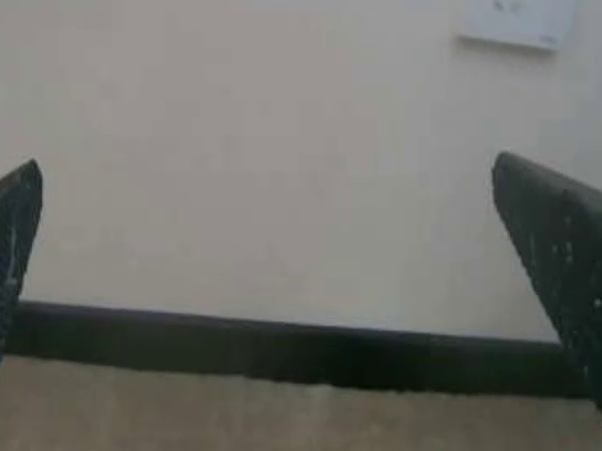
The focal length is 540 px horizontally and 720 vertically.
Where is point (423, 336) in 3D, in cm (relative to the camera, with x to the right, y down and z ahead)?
(12.5, 8.6, 60.3)

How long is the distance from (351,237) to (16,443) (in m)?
0.351

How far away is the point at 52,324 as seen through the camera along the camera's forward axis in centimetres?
54.9

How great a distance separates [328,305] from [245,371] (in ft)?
0.336

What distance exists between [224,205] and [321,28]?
0.157 m

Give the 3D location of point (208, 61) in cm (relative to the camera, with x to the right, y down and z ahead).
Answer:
(-8.1, -10.7, 45.5)

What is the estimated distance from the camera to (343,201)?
1.726ft

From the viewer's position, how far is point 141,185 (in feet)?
1.641

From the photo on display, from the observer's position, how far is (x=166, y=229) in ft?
1.714

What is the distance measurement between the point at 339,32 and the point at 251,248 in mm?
182

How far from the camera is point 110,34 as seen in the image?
1.429 ft

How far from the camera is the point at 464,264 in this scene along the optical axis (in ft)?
1.889

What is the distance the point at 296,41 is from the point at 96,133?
19.2 centimetres

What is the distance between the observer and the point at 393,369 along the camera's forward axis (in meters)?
0.604

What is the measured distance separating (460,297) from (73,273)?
1.318 ft

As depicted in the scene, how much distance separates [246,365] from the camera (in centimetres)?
57.9

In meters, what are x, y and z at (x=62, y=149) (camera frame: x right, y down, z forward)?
(-0.224, -0.053, 0.476)

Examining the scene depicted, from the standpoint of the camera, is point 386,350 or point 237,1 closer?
point 237,1

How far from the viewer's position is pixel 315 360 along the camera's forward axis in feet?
1.931
